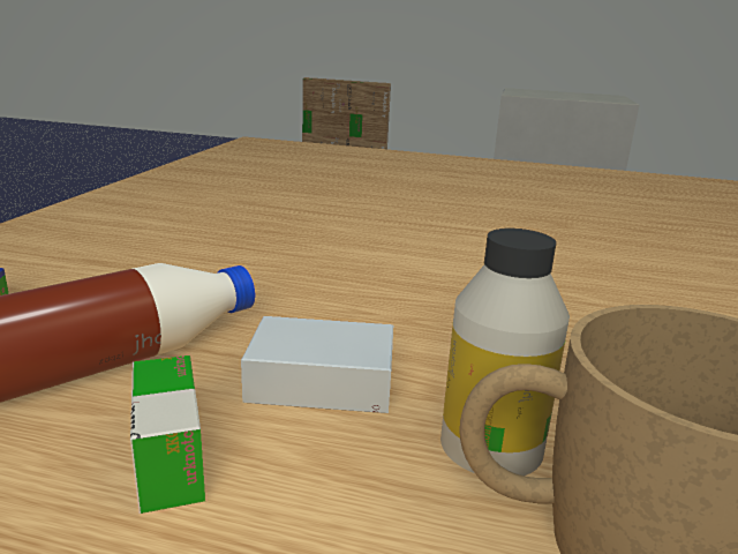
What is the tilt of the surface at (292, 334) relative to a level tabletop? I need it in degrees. About 0 degrees
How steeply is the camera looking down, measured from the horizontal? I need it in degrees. About 22 degrees
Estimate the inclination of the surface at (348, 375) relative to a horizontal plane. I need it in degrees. About 90 degrees
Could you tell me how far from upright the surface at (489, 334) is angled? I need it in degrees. About 1 degree
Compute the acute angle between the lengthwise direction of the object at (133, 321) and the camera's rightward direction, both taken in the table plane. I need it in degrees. About 41 degrees
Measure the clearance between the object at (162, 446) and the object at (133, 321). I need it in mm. About 46 mm
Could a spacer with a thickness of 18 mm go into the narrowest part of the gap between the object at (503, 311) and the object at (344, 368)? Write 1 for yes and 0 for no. 1
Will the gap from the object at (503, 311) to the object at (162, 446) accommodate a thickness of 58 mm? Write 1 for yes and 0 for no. 1
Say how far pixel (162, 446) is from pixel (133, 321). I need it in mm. About 114 mm
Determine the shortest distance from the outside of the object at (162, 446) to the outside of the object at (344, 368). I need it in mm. About 27 mm
